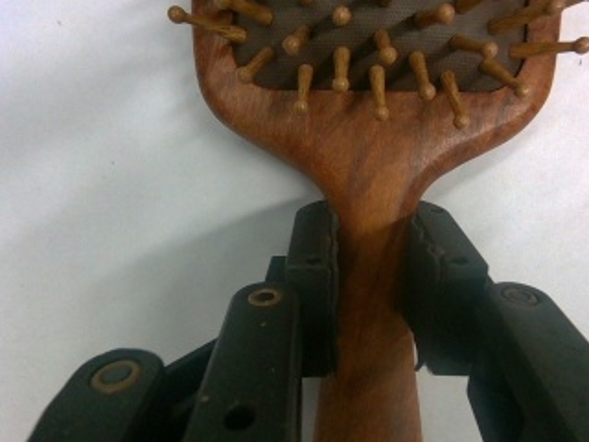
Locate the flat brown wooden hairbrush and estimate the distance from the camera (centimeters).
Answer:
(374,118), 8.2 centimeters

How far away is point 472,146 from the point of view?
81 mm

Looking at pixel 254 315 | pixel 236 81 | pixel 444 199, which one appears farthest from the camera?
pixel 444 199

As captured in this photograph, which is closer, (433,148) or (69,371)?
(433,148)

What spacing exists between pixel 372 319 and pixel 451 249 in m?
0.02

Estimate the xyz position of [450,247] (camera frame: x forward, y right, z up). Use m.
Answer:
(0.072, 0.029, -0.005)

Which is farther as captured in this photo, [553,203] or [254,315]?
[553,203]

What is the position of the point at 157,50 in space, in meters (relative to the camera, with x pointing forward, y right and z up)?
(0.107, -0.035, 0.044)

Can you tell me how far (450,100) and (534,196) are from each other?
4.9cm

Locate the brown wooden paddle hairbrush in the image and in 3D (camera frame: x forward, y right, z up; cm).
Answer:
(374,157), at (8.2, 1.7, 1.3)

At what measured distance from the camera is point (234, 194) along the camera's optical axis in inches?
4.29

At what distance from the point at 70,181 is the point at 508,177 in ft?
0.39

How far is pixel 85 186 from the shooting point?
0.11 metres

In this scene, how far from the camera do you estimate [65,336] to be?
11.4 cm

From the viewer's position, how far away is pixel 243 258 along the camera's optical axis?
4.35 inches

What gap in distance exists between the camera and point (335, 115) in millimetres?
84

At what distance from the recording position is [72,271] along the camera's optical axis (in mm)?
113

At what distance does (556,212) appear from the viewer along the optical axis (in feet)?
0.35

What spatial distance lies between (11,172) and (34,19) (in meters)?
0.04
